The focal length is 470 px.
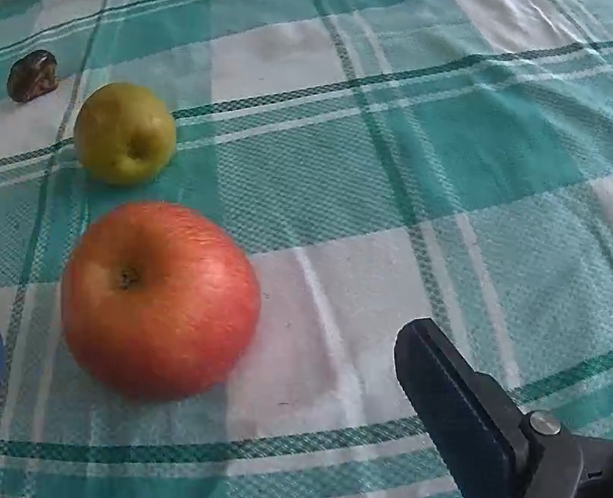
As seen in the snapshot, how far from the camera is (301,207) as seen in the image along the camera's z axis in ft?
0.663

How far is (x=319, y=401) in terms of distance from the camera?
6.10 inches

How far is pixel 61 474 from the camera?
14.1 centimetres

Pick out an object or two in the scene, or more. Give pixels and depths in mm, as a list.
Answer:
- red apple (160, 300): 123 mm
- yellow-green apple (124, 133): 189 mm

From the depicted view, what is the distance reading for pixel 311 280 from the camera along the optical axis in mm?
182

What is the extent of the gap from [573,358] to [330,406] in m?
0.092

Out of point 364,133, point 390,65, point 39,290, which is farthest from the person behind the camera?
point 390,65

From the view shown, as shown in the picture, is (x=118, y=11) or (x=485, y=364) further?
(x=118, y=11)

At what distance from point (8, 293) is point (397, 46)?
0.252 metres

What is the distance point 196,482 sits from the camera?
14.1 cm

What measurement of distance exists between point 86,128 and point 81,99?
0.326 ft

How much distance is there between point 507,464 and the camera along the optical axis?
7.1cm

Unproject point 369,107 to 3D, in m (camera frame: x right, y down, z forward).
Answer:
(0.034, -0.071, 0.232)

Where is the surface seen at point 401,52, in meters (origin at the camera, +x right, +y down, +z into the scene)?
(0.060, -0.112, 0.255)

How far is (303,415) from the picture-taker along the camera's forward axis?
152 mm

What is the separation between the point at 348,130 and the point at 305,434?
0.142 metres

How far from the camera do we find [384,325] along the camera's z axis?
0.555 ft

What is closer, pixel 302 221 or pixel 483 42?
pixel 302 221
